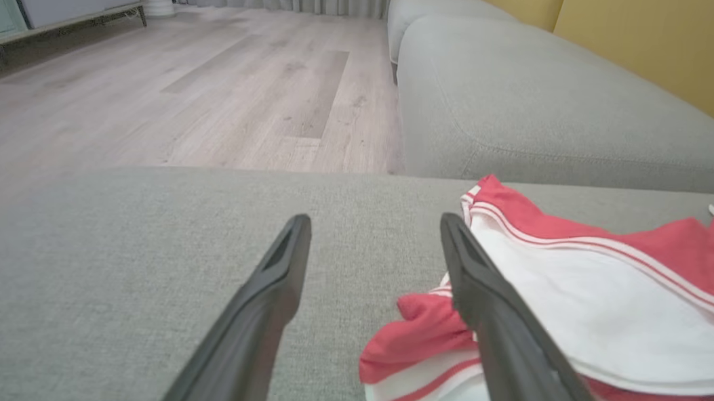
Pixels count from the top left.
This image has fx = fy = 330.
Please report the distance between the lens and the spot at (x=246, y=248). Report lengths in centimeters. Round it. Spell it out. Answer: twenty-three centimetres
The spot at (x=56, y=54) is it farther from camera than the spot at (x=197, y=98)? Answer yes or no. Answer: yes
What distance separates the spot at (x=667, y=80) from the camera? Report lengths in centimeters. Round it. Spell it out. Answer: seventy-three centimetres
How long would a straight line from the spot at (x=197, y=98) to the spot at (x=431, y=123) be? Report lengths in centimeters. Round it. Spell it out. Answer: one hundred fourteen centimetres
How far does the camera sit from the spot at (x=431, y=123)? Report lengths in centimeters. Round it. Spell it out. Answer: sixty centimetres
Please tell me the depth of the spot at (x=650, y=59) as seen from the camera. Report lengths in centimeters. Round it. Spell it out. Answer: seventy-nine centimetres
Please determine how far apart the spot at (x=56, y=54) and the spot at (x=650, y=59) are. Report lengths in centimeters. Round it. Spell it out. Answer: two hundred fifty-nine centimetres
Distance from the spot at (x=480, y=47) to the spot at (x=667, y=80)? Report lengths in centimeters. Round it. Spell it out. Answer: forty-six centimetres
